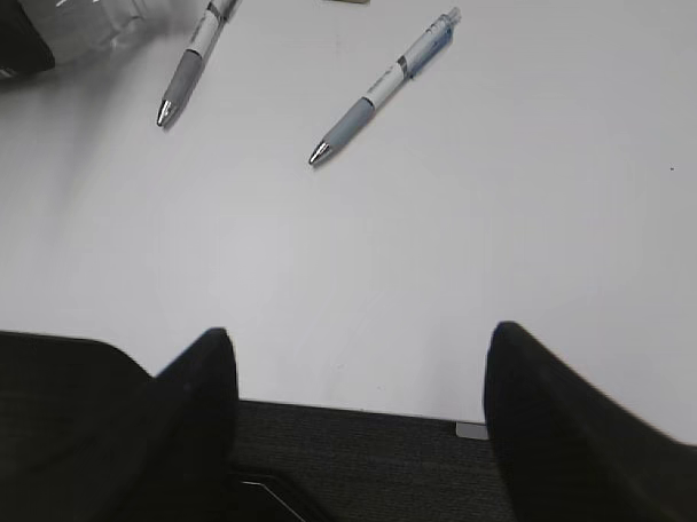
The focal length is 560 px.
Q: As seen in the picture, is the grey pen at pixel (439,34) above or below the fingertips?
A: Above.
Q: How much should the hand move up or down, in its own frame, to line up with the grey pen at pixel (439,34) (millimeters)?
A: up: 50
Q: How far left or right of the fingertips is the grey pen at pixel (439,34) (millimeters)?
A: right: 55
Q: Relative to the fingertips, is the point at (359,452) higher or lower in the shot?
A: Lower.
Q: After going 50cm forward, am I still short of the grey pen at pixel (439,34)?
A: Nope.
